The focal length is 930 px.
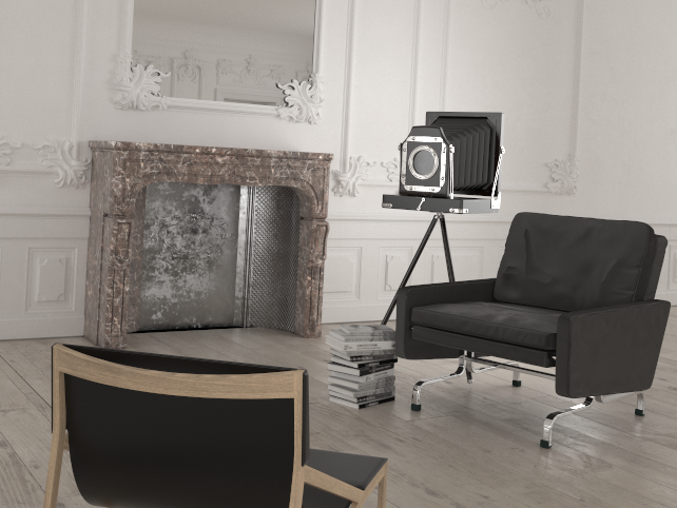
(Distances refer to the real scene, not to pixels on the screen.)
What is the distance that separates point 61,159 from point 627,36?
514cm

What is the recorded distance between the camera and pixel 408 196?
5221 millimetres

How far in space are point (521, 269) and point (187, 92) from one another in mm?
2598

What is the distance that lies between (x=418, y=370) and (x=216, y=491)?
3592 millimetres

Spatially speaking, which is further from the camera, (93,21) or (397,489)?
(93,21)

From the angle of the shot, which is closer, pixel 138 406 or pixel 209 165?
pixel 138 406

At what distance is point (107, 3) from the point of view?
229 inches

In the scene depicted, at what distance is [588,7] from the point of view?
7.92m

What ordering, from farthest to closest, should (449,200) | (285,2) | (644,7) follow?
(644,7) → (285,2) → (449,200)

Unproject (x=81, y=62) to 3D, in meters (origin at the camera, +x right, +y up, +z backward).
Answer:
(-1.61, 1.19, -5.76)

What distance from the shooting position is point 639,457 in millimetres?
4020

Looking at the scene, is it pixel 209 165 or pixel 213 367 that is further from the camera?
pixel 209 165

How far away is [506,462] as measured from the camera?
3.87 meters

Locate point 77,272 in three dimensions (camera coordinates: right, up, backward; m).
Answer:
(-1.64, -0.11, -5.92)

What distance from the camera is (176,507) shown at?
2.05 meters

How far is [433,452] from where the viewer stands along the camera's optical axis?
395cm

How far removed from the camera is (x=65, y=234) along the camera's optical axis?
19.2 ft

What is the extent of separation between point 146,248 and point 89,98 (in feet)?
3.51

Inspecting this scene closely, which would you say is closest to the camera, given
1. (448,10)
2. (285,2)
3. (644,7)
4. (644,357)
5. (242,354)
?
(644,357)

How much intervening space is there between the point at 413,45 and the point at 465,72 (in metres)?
0.54

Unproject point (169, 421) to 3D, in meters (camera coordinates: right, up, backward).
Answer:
(-0.34, -0.34, -1.95)

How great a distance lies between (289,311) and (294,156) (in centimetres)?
111

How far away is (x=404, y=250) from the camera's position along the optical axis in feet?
23.6
